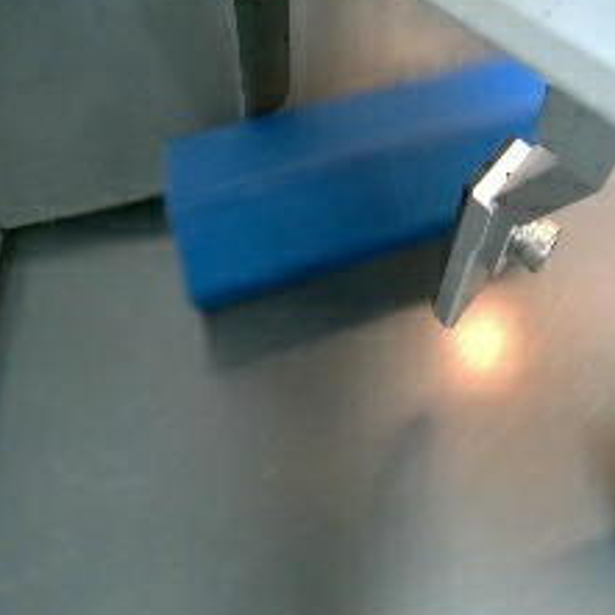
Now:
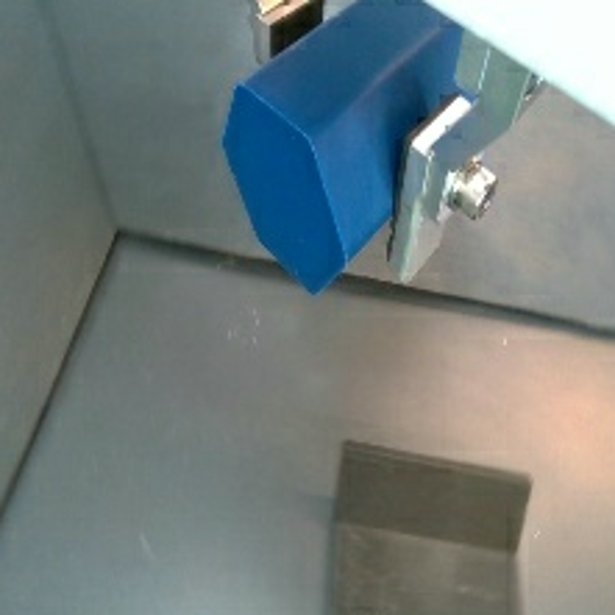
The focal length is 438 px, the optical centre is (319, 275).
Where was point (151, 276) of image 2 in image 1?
[95, 286]
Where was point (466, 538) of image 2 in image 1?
out of view
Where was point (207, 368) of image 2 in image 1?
[260, 402]
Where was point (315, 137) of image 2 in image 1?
moved
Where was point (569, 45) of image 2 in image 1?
moved
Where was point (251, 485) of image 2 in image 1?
[448, 601]
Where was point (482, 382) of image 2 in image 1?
out of view
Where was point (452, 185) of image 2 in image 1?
moved
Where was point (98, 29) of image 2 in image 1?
out of view
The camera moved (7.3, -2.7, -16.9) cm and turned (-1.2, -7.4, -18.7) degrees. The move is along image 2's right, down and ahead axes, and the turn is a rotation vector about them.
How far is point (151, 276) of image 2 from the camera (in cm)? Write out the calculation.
Same point in image 1: (95, 286)
Lens distortion: small
Without the rotation = (95, 286) rotated by (1.2, 7.4, 18.7) degrees = (170, 217)
Parallax in y = 217 - 276 = -59 px
Pixels from centre = 217 - 275 = -58 px
Depth = (focal length · move down - pixels from centre · move ahead) / parallax = (438 · (-2.7) - (-58) · (-16.9)) / (-59) = (-1182.6 - 980.2) / (-59) = -2162.8 / (-59) = 36.7 cm
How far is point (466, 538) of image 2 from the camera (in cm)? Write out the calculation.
Same point in image 1: out of view, so can't triangulate
Depth by eye ≈ 27.6 cm
